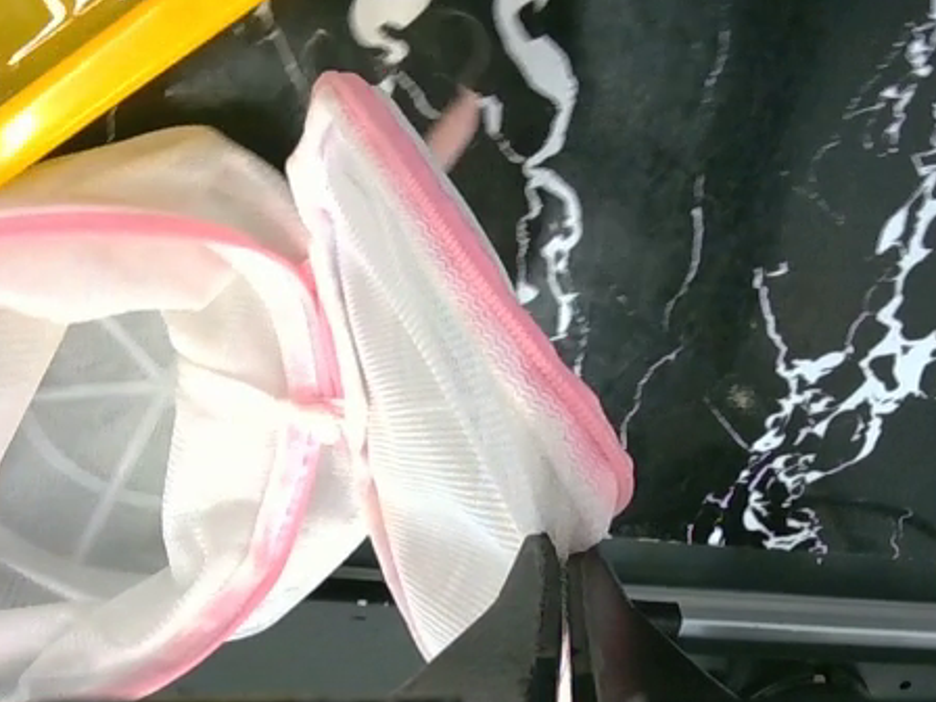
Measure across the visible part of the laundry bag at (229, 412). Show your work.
True size ≈ 16.2 cm
Edges: (179, 130), (268, 624)
Apparent size = sqrt((268 - 179)^2 + (624 - 130)^2) = 502 px
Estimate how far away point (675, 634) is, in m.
0.37
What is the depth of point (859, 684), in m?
0.38
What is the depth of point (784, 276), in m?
0.28
